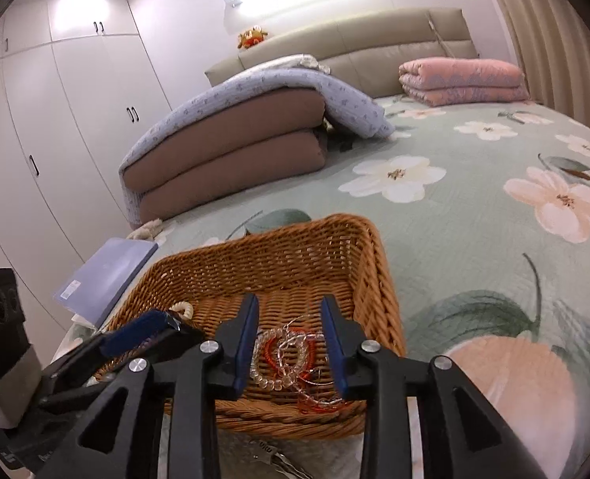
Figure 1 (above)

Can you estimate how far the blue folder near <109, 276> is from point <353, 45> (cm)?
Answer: 166.9
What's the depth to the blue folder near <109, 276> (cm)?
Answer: 41.8
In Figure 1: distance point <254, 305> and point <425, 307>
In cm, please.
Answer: 15.6
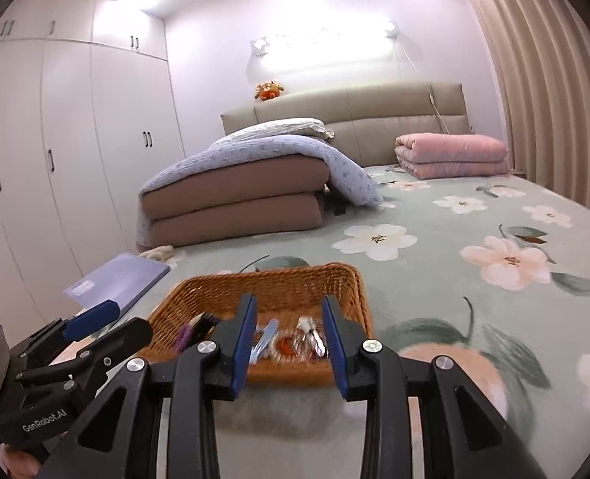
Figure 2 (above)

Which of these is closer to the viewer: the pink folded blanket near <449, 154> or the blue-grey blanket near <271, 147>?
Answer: blue-grey blanket
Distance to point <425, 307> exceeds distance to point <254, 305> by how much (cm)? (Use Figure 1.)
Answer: 7.7
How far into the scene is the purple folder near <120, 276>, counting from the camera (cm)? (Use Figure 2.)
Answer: 50.3
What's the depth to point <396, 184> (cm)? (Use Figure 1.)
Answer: 37.4
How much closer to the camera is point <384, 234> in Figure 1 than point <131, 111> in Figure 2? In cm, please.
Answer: 101.9
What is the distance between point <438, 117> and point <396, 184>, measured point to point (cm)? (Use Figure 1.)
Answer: 53.3
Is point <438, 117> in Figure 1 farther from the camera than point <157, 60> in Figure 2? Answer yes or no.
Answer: no
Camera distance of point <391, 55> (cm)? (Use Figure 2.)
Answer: 141.1
